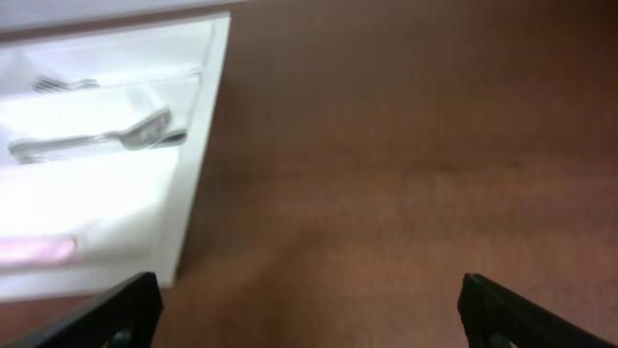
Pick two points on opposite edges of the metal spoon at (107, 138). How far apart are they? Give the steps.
True span ≈ 15.8 cm
Edges: (20, 157), (168, 125)
Span in pixels = sqrt((168 - 20)^2 + (157 - 125)^2) = 151 px
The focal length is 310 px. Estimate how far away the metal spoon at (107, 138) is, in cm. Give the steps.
Depth = focal length * true span / span in pixels = 310 * 15.8 / 151 = 32.4 cm
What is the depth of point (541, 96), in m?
0.307
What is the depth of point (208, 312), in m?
0.208
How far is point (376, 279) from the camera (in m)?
0.211
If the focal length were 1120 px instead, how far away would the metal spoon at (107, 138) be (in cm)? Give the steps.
Depth = focal length * true span / span in pixels = 1120 * 15.8 / 151 = 117.2 cm
